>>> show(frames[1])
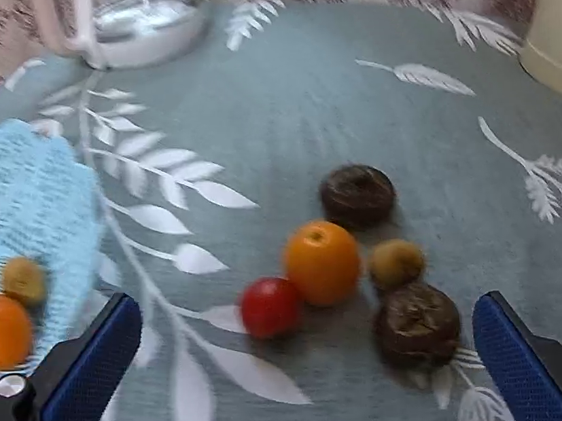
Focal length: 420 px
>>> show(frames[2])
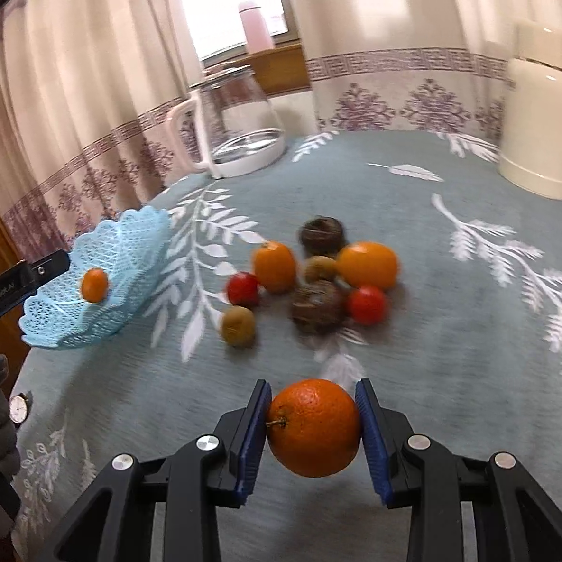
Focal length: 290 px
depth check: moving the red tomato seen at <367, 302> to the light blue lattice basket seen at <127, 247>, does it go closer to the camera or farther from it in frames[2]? Farther
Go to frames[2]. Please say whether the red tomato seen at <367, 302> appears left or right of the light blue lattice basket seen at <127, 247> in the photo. Right
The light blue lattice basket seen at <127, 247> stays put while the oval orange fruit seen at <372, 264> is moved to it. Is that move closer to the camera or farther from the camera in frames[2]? Farther
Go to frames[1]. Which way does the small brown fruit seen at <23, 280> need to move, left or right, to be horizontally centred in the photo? Right
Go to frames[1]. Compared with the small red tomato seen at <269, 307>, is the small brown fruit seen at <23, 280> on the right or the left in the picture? Left
